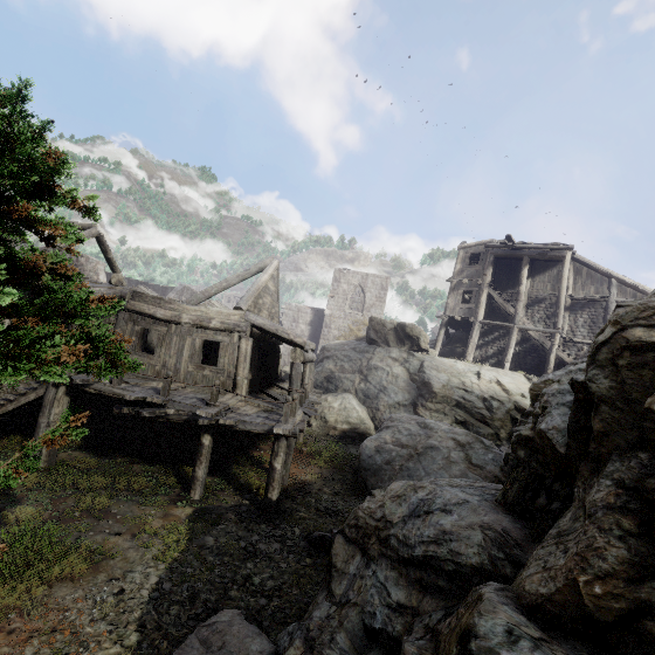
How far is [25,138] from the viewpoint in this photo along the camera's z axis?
10.6ft

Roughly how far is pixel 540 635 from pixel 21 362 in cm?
465

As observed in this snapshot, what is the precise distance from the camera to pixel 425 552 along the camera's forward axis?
509 centimetres

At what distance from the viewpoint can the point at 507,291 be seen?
91.1 ft

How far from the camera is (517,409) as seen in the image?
65.8 feet

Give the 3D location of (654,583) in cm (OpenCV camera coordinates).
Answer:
(243, 191, 286)

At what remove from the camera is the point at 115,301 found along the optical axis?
4.11 metres

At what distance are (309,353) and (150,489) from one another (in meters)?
8.22

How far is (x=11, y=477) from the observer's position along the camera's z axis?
13.7 feet

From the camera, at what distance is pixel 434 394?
66.5 ft

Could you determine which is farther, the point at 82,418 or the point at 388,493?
the point at 388,493

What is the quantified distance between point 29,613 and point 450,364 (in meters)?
20.9

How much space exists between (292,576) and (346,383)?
53.8 ft

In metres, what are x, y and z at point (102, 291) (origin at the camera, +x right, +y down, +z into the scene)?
(-7.48, -1.17, 12.15)

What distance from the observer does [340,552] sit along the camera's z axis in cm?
620

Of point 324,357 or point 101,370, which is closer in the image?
point 101,370

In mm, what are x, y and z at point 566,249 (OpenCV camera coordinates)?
(15112, -4906, 24350)

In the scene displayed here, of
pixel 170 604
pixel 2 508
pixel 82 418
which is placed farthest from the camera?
pixel 2 508

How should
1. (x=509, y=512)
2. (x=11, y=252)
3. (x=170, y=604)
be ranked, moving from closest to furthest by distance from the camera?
(x=11, y=252), (x=509, y=512), (x=170, y=604)

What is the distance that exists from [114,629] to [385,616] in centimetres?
448

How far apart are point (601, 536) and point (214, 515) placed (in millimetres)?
9238

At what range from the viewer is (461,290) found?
89.9 ft

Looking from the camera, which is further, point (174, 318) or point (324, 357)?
point (324, 357)
